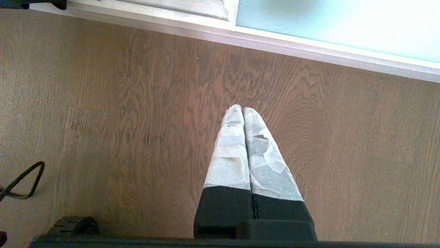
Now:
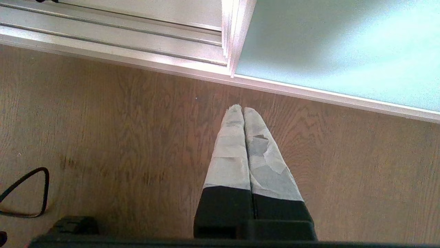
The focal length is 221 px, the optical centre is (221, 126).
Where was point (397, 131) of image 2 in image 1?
[400, 91]
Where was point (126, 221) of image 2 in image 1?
[126, 183]
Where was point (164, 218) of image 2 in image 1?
[165, 179]
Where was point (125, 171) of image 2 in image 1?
[126, 131]
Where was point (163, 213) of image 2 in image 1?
[164, 174]
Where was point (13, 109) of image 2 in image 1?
[12, 69]
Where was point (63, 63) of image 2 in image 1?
[63, 22]
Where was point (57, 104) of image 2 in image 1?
[57, 64]
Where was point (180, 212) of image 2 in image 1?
[181, 173]
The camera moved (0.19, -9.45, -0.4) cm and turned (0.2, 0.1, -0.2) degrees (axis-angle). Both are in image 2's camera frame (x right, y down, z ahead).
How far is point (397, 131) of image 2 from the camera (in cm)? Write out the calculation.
Match in image 1: (400, 91)
Lens distortion: small
Without the rotation = (400, 91) rotated by (-0.2, -0.1, 0.2) degrees = (399, 92)
Parallax in y = 92 - 131 = -39 px
Pixels from centre = 92 - 126 = -34 px
Depth = (focal length · move down - pixels from centre · move ahead) / parallax = (221 · (-9.45) - (-34) · (-0.4)) / (-39) = (-2088.45 - 13.6) / (-39) = -2102.05 / (-39) = 53.9 cm
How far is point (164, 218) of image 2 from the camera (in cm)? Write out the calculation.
Match in image 1: (165, 179)
Lens distortion: small
Without the rotation = (165, 179) rotated by (-0.2, -0.1, 0.2) degrees = (164, 180)
Parallax in y = 180 - 218 = -38 px
Pixels from centre = 180 - 126 = 54 px
Depth = (focal length · move down - pixels from centre · move ahead) / parallax = (221 · (-9.45) - 54 · (-0.4)) / (-38) = (-2088.45 - (-21.6)) / (-38) = -2066.85 / (-38) = 54.4 cm
